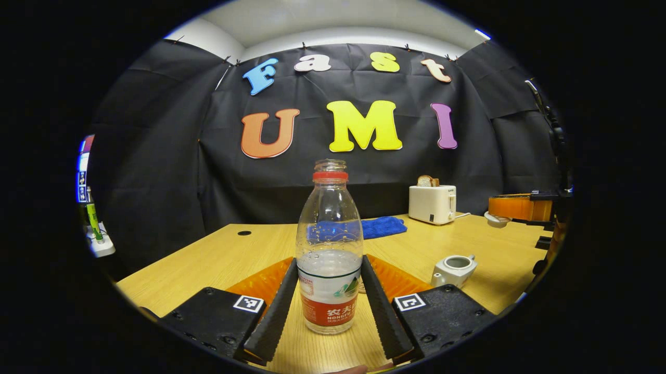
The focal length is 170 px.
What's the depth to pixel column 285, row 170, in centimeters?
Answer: around 66cm
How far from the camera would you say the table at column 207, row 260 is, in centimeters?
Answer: around 26cm
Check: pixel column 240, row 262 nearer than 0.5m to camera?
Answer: yes
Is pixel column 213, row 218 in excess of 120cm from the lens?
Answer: no
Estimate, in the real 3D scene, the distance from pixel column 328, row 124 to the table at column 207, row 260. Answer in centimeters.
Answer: around 71cm
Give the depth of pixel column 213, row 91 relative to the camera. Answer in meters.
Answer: around 0.60m
